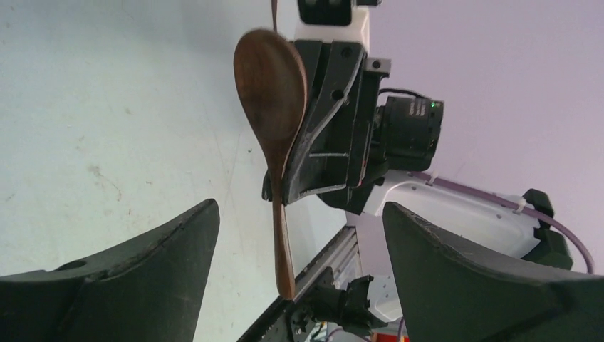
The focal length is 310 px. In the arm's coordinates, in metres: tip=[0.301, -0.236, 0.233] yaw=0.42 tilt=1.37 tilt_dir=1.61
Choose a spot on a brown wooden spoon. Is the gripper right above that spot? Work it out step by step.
Brown wooden spoon: at (267, 60)
Where the gripper would land: (64, 228)
Offset right in the image ~ -0.043 m, ignoring height (the point only appears right of the landing spot because of the viewpoint)
Offset up in the image ~ 0.054 m
Image right, in the arm's axes = (cos(yaw), sin(yaw)) = (cos(0.42), sin(0.42)) = (0.913, 0.408)
Image up, in the arm's axes = (-sin(yaw), cos(yaw)) = (-0.408, 0.913)
Move = offset right * image right + offset up * image up = -0.043 * (0.913, 0.408) + 0.054 * (-0.408, 0.913) = (-0.061, 0.032) m
Goal = tip + move = (0.301, -0.236) + (-0.061, 0.032) = (0.240, -0.204) m
Length of the move = sqrt((-0.061)**2 + 0.032**2) = 0.069 m
Lined up (within 0.02 m)? 0.069 >= 0.02, so no
